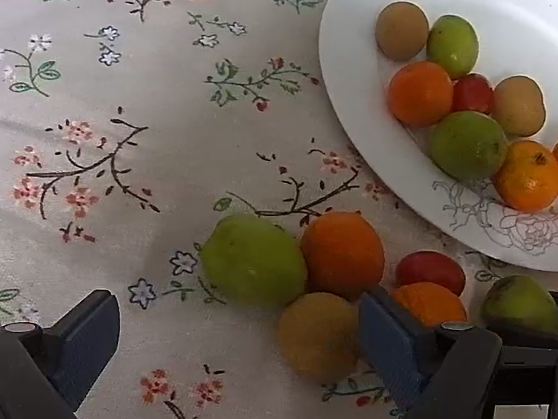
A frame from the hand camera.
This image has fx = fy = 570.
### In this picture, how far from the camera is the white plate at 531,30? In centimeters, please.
approx. 30.9 cm

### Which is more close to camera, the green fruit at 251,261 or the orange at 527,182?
the green fruit

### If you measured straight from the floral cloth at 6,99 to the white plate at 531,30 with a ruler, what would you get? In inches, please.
approx. 11.5 in

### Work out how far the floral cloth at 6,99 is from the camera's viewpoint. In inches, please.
approx. 8.8 in

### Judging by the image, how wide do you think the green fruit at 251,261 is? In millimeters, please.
approx. 36 mm

